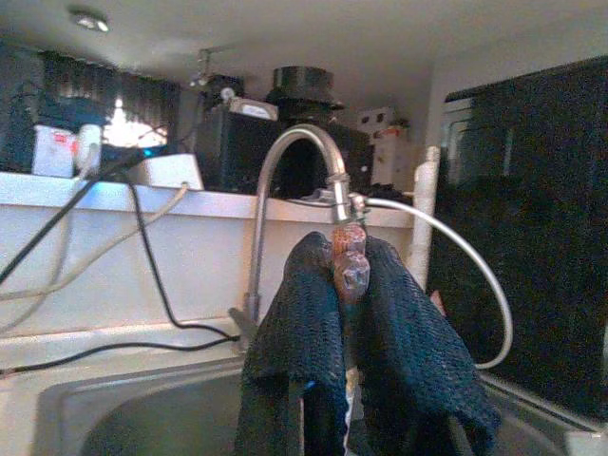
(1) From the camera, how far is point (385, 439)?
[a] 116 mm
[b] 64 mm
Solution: b
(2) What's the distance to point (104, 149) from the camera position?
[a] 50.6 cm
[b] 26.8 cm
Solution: a
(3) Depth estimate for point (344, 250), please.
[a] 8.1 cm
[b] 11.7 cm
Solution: a
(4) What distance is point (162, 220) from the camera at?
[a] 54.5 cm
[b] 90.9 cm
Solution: a
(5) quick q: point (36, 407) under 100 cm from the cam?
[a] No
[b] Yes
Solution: b
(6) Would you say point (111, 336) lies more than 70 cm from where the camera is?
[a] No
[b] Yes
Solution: a
